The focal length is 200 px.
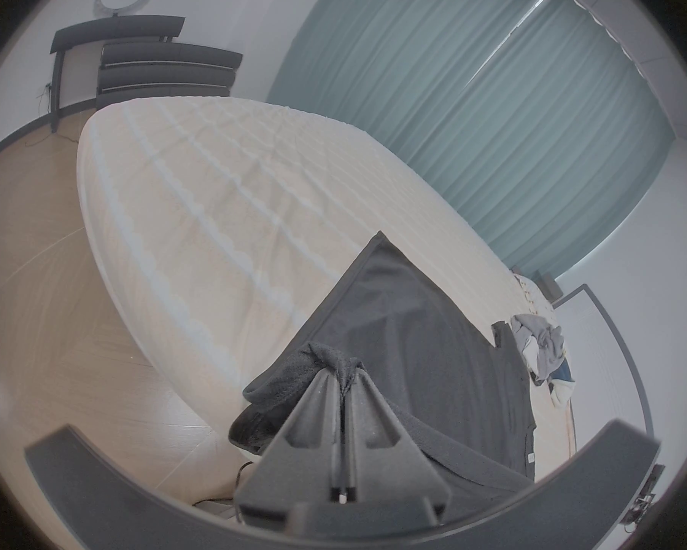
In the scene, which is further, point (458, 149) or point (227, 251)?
point (458, 149)

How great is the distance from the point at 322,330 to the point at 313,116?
91.8cm

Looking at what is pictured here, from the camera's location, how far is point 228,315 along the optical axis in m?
0.152

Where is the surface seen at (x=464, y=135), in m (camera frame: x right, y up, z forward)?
(0.895, 1.018, 1.120)

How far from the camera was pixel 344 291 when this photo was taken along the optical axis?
23.5 cm

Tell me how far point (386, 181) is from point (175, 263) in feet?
2.105

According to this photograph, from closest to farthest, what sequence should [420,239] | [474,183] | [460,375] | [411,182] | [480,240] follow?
[460,375] < [420,239] < [411,182] < [480,240] < [474,183]

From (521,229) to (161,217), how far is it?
6.572 ft

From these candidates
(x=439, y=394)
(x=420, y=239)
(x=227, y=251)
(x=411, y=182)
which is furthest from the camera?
(x=411, y=182)

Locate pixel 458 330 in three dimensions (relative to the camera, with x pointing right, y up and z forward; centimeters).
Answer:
(20.0, -9.8, 30.8)

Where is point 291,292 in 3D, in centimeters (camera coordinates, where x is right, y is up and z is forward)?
(-5.2, -1.8, 19.7)

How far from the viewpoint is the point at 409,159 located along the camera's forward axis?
4.524 ft

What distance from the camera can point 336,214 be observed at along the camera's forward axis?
1.066 feet

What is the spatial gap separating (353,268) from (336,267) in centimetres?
2.7

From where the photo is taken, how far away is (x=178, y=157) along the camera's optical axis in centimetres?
20.4

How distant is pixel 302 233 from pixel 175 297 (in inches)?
6.59

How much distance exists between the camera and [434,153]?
50.34 inches

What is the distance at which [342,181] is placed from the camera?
1.378 feet

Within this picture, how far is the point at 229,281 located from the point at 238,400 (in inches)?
4.08

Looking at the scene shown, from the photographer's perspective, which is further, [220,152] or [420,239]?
[420,239]

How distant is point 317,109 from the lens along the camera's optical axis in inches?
57.48

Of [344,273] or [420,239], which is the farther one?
[420,239]

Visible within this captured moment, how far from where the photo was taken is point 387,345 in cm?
21.0
